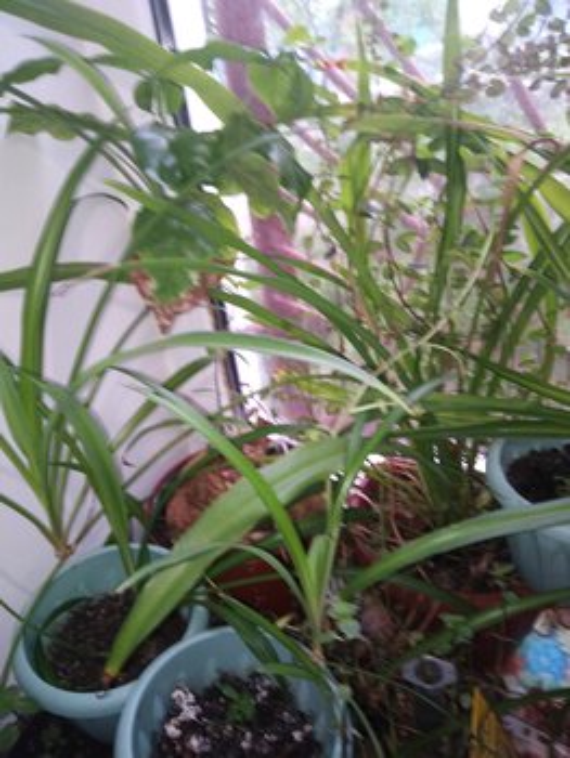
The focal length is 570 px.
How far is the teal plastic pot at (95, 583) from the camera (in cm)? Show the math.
Edges: (119, 552), (24, 691)
Actual size ≈ 16.9 cm
Size in pixels = √((119 − 24)² + (691 − 552)²) = 168 px
Distance from the camera = focal length × actual size ÷ size in pixels = 570 × 16.9 ÷ 168 = 57.3 cm
